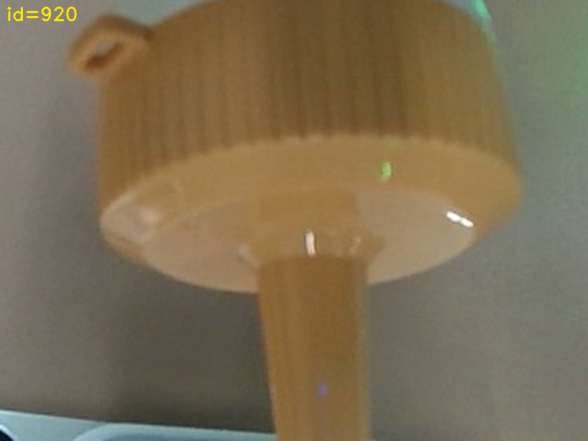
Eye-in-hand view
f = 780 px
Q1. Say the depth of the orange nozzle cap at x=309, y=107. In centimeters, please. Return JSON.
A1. {"answer_cm": 8.7}

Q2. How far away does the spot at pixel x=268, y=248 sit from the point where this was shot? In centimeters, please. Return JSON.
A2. {"answer_cm": 10.5}

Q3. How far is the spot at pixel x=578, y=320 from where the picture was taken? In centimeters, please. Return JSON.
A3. {"answer_cm": 32.1}

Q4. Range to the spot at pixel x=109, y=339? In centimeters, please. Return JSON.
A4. {"answer_cm": 24.0}

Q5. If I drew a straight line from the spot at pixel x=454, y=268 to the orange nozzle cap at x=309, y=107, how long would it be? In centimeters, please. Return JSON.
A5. {"answer_cm": 23.2}

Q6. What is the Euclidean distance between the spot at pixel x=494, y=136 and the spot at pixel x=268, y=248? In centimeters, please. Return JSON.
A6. {"answer_cm": 3.2}

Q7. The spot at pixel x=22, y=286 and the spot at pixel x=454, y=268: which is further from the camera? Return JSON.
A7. {"answer": "spot at pixel x=454, y=268"}

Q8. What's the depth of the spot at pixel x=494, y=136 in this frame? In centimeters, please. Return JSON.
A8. {"answer_cm": 9.3}

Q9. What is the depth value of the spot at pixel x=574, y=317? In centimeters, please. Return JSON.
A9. {"answer_cm": 32.2}

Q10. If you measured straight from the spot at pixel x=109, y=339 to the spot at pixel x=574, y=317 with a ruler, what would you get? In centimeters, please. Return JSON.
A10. {"answer_cm": 18.7}

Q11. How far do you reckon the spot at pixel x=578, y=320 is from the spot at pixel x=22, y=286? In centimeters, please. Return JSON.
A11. {"answer_cm": 21.5}

